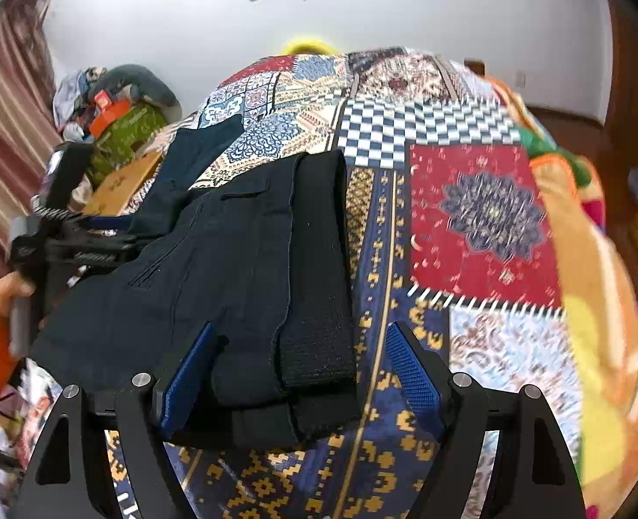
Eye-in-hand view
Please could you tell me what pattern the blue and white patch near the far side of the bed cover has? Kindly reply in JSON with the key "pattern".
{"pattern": "checkered"}
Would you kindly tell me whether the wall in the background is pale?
Yes, the wall in the background is pale.
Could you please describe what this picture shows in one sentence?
A gripper with two blue-padded jaws is held over a bed with a colourful patchwork cover, on which a dark folded garment is lying, with another gripper device at the left.
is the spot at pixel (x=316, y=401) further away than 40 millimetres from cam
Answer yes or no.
yes
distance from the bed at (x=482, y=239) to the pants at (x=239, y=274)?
208 millimetres
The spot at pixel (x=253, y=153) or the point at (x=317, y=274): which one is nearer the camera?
the point at (x=317, y=274)
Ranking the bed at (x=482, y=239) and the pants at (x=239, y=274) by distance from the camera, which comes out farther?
the bed
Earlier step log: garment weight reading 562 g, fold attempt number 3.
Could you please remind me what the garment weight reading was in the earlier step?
562 g
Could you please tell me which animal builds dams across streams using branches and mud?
The beaver
